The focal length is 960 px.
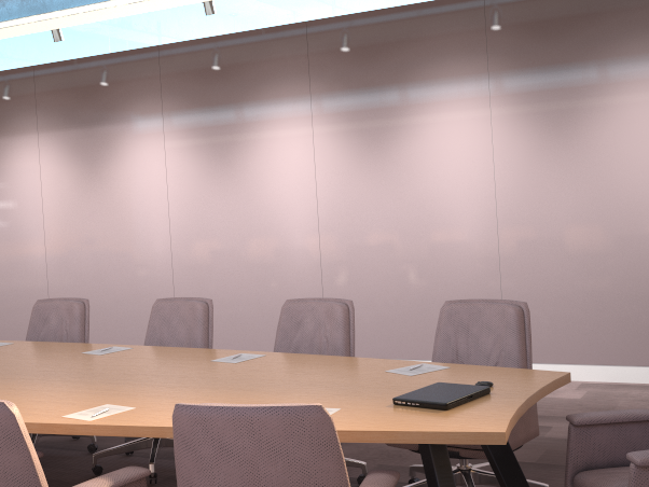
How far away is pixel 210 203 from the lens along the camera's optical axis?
344 inches

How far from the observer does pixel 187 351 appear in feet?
16.5

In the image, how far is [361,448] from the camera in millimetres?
5789

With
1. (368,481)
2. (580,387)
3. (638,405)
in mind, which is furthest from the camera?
(580,387)

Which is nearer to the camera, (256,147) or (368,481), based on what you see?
(368,481)

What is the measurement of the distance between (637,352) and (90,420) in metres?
4.90

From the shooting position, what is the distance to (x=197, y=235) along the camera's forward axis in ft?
28.9

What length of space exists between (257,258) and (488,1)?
2.96 metres

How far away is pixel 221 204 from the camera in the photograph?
868 cm

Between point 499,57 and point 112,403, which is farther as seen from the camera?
point 499,57

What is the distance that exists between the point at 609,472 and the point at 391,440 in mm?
981

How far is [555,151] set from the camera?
24.2ft

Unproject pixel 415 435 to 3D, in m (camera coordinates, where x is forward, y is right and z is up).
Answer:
(3.12, 0.29, -0.62)

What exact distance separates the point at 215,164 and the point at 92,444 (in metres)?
3.40

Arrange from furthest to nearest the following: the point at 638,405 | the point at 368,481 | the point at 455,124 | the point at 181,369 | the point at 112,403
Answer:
the point at 455,124 → the point at 638,405 → the point at 181,369 → the point at 112,403 → the point at 368,481

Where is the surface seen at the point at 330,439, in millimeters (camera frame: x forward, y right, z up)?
(2695, 15, -546)

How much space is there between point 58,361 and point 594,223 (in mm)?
4212

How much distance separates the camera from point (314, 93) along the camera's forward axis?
26.9 feet

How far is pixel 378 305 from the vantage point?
8.09 metres

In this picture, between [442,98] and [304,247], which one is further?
[304,247]

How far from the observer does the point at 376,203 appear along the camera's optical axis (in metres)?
8.03

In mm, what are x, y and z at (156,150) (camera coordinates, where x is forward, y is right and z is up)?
(8951, -1587, 883)

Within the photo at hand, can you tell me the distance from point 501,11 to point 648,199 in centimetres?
181
